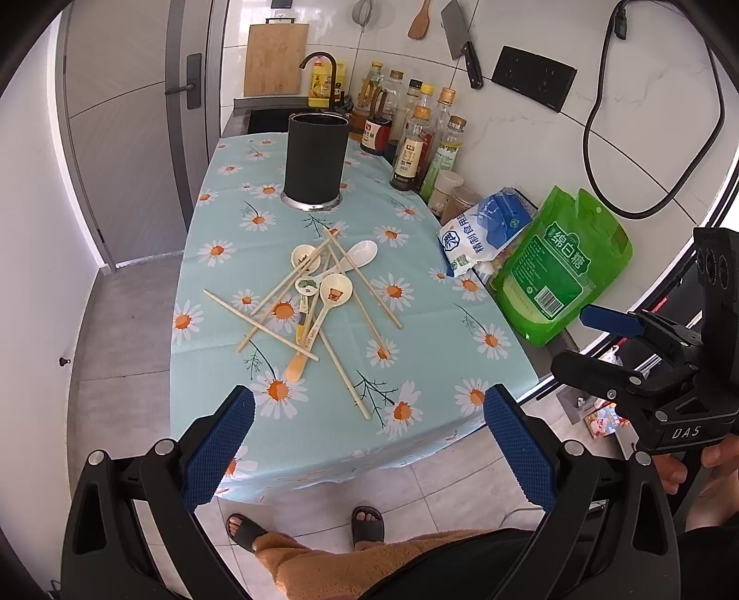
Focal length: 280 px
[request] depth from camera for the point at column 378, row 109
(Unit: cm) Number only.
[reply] 63.3
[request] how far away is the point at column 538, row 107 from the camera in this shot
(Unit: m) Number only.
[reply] 0.318
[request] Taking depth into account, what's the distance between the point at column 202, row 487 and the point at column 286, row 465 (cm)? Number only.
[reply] 20.1
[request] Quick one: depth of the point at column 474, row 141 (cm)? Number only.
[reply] 48.2
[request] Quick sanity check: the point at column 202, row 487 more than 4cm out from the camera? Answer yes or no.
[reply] Yes.
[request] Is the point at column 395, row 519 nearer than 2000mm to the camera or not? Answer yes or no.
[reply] Yes.
